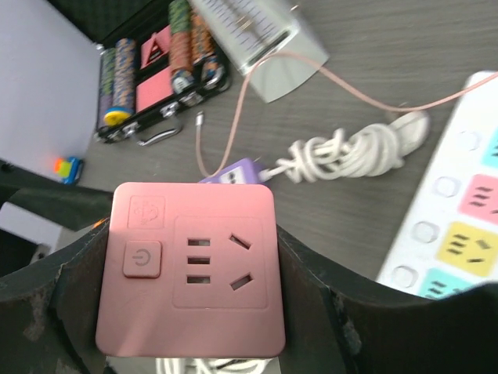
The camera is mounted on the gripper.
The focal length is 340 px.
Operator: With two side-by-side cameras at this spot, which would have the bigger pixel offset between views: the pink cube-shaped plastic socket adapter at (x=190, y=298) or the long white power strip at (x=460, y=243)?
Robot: the pink cube-shaped plastic socket adapter
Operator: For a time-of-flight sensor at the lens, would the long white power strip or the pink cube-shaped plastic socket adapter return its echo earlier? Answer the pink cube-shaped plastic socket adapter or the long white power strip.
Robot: the pink cube-shaped plastic socket adapter
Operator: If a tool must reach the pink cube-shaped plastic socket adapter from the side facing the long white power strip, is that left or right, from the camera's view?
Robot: right
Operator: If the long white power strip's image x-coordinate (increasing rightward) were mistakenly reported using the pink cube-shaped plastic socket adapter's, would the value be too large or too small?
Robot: too small
